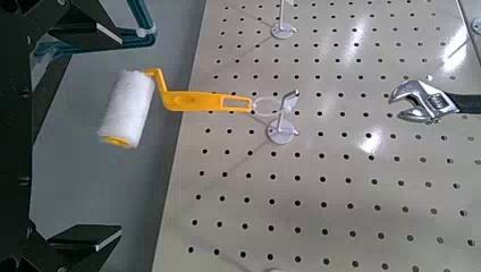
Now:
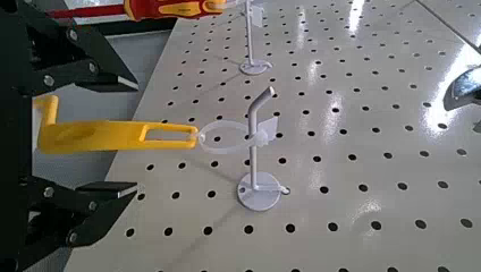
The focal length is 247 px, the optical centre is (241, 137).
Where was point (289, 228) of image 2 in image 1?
[297, 155]
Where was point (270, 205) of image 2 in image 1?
[287, 141]
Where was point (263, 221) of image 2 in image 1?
[282, 150]
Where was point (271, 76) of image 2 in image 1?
[295, 41]
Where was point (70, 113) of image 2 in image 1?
[135, 59]
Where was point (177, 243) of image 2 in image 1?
[233, 158]
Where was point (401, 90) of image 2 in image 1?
[391, 63]
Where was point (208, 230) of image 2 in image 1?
[250, 152]
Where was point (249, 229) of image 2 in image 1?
[273, 154]
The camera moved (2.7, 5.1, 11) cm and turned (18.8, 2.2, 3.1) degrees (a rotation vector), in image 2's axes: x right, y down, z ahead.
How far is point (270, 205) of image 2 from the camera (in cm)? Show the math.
In image 1: (287, 141)
Lens distortion: small
With the camera's turn undone = (287, 141) rotated by (-18.8, -2.2, -3.1) degrees = (282, 223)
Shift in y = 223 - 205 = 18 px
Pixels from centre = 223 - 137 = 86 px
Depth = (focal length * move down - pixels from centre * move ahead) / shift = (247 * 5.1 - 86 * 11) / 18 = (1259.7 - 946) / 18 = 313.7 / 18 = 17.4 cm
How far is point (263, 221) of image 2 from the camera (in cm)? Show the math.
In image 1: (282, 150)
Lens distortion: small
With the camera's turn undone = (282, 150) rotated by (-18.8, -2.2, -3.1) degrees = (278, 233)
Shift in x = 278 - 263 = 15 px
Pixels from centre = 278 - 241 = 37 px
Depth = (focal length * move right - pixels from centre * move ahead) / shift = (247 * 2.7 - 37 * 11) / 15 = (666.9 - 407) / 15 = 259.9 / 15 = 17.3 cm
